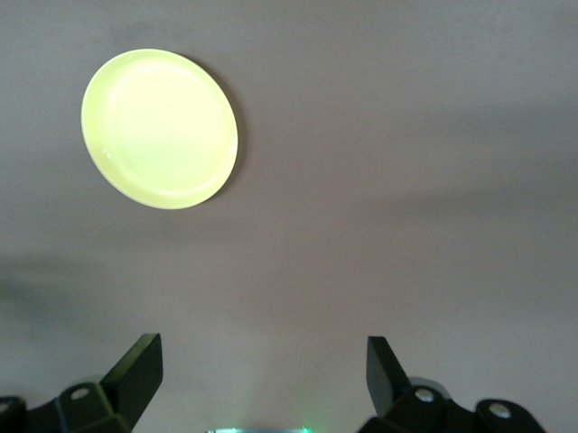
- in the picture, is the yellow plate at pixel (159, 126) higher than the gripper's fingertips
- Yes.
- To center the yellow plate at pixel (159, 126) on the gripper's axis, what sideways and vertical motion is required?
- Shift it 14.5 cm left and 13.9 cm up.
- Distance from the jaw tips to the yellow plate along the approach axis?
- About 27.3 cm along the axis.
